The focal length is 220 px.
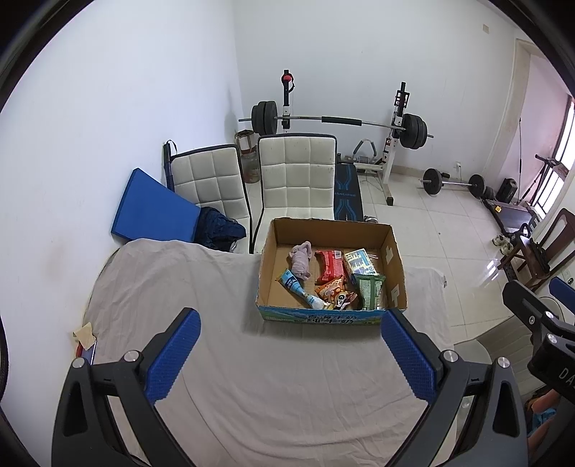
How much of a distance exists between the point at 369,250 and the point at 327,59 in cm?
155.3

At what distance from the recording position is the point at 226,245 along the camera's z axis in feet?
3.268

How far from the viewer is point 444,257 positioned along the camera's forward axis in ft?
4.301

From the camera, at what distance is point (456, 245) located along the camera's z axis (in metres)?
1.363

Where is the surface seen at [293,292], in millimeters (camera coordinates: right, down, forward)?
(7, 131, 539)

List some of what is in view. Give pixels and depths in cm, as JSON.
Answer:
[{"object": "purple plush toy", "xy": [301, 264], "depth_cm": 54.8}, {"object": "green packet", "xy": [370, 289], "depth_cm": 47.0}, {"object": "tabletop", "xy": [223, 377], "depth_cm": 38.8}, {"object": "white-and-blue packet", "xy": [359, 264], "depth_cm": 52.7}, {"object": "cardboard box", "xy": [394, 259], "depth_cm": 49.2}, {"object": "red packet", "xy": [330, 266], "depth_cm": 55.1}]

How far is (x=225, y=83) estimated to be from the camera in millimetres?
1257

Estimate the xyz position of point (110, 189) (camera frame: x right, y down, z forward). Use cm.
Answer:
(-62.6, -17.6, 55.8)

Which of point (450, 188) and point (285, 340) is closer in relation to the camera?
point (285, 340)

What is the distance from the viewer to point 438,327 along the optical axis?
412mm

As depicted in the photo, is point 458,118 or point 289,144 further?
point 458,118

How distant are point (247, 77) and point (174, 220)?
1380 mm

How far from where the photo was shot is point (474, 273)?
3.912 ft

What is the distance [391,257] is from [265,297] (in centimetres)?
32.4

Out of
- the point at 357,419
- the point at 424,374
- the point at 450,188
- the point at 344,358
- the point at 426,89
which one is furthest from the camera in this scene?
the point at 450,188

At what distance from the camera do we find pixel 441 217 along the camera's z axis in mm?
1553

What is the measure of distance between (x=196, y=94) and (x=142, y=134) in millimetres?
500

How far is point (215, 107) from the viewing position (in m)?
1.214
